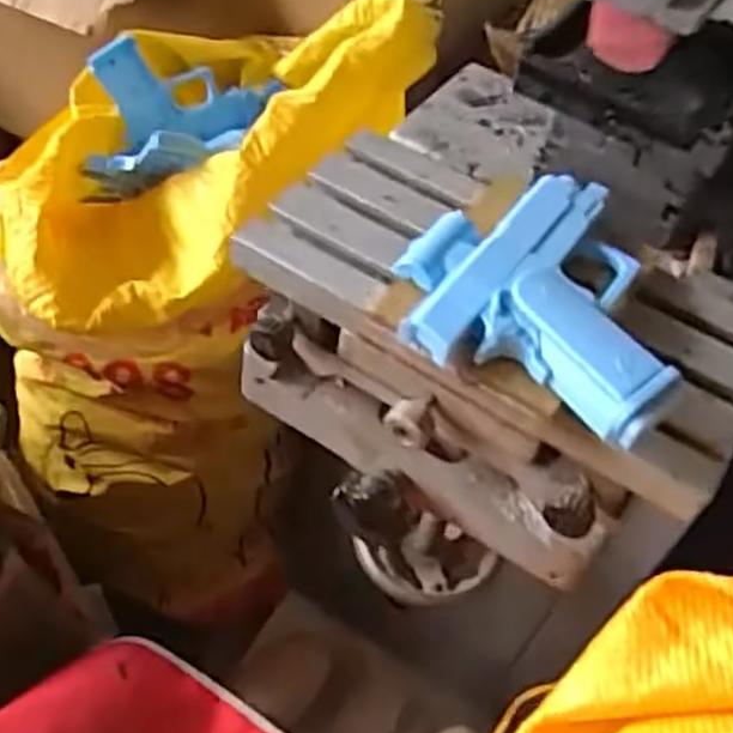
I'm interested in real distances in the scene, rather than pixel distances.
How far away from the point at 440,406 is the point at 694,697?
15.9 centimetres

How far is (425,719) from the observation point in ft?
3.368

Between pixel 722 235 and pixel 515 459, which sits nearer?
pixel 515 459

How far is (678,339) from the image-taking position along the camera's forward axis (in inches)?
16.48

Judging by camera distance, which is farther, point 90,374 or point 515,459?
point 90,374

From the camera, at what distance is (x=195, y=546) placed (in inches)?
38.36

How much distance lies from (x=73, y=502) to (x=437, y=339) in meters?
0.698

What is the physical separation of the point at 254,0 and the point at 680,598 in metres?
0.737

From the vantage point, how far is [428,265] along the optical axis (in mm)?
392

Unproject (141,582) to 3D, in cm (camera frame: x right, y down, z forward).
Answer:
(-25.0, 24.0, 97.8)

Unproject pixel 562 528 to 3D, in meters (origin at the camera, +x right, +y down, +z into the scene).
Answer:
(0.083, 0.069, 0.383)

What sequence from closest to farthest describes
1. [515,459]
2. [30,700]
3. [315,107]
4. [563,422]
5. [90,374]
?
[563,422], [515,459], [30,700], [315,107], [90,374]

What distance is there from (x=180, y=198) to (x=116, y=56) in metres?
0.142

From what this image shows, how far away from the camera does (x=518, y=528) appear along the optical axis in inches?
16.49

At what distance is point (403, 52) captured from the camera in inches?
26.72

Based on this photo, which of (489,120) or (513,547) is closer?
(513,547)

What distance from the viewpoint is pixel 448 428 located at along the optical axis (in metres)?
0.421

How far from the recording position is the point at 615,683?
0.329 meters

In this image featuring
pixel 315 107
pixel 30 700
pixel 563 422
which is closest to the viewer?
pixel 563 422

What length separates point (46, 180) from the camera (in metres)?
0.650

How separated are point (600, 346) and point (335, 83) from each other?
37.1cm

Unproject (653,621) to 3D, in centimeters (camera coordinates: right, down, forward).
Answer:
(10.4, 9.3, 33.0)

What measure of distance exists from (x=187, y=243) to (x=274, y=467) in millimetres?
332
